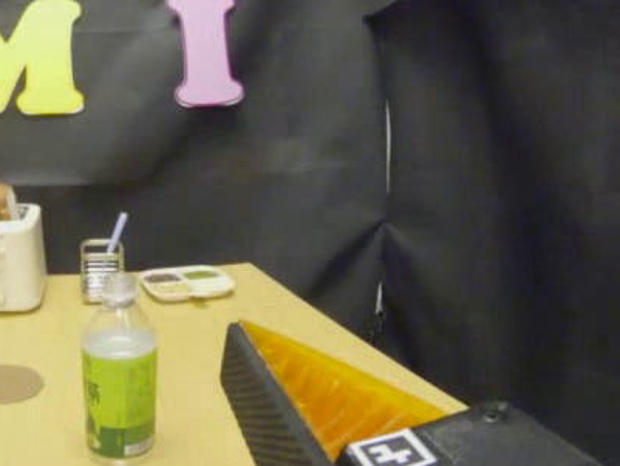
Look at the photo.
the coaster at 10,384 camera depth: 48 centimetres
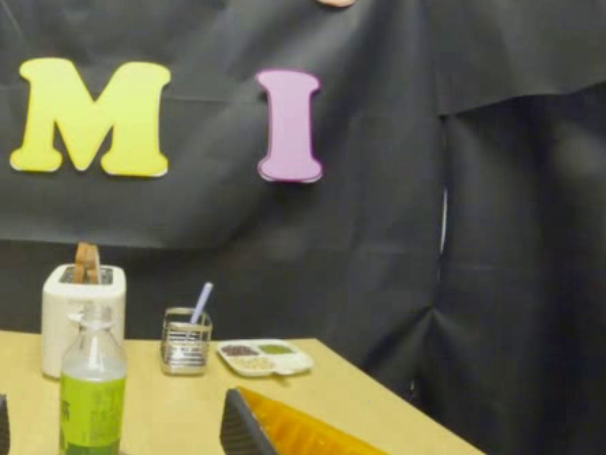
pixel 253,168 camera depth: 99 centimetres
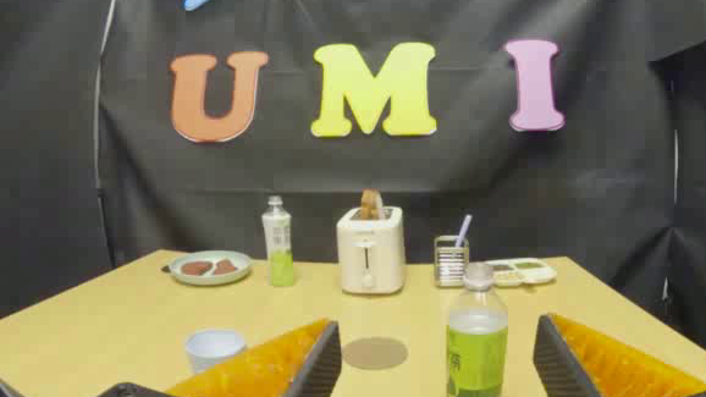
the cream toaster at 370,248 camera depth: 77 centimetres
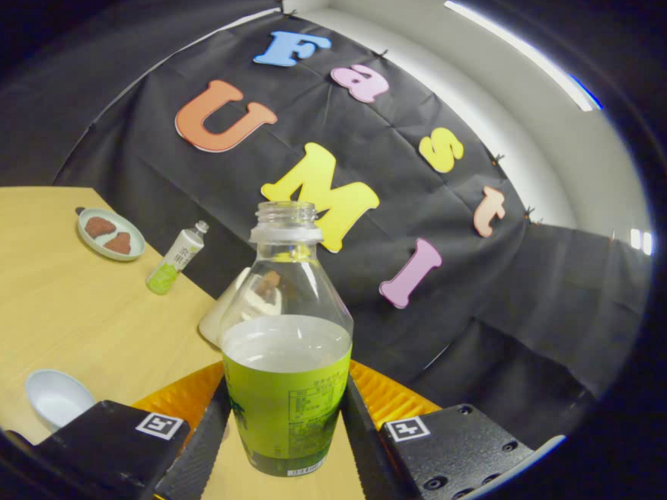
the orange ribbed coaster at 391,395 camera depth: 9 centimetres
